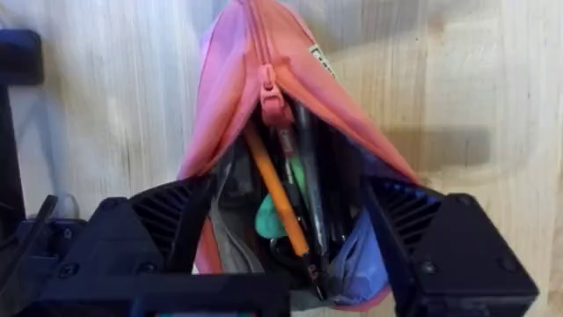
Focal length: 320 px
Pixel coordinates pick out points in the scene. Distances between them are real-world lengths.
How far are the point at (440, 285) and the point at (530, 73) from each other? Tell me briefly.
Around 183 mm, point to point.

How far is the point at (358, 272) from the point at (41, 35)? Answer in a sentence.
The distance is about 326 mm.

Determine whether the point at (41, 35) is positioned at a distance of less than 180 mm from the camera. Return a boolean.
false

distance camera the point at (530, 73)
Answer in a sentence.
Its depth is about 221 mm.

How far from the camera would you say the point at (112, 56) is? Tell me briefly.
Roughly 270 mm.

How far from the camera would you say the point at (358, 272) is? Tell me briefly.
About 224 mm.

Depth to the point at (440, 285), please. Answer in a sentence.
It's about 120 mm away.

How much distance separates the camera from the point at (439, 14)? Answer in a sentence.
That's 225 mm.

